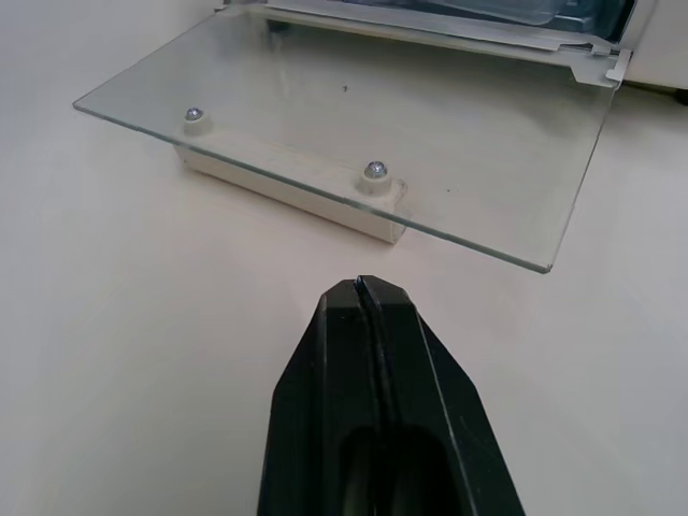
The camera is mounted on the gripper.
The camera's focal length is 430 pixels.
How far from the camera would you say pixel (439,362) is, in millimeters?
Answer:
66
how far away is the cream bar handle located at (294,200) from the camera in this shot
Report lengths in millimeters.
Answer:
189
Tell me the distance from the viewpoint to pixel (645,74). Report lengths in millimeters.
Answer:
200
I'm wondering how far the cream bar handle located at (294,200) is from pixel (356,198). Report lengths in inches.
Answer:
1.2
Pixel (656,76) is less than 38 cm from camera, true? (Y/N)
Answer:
Y
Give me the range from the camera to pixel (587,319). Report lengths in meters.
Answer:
0.138
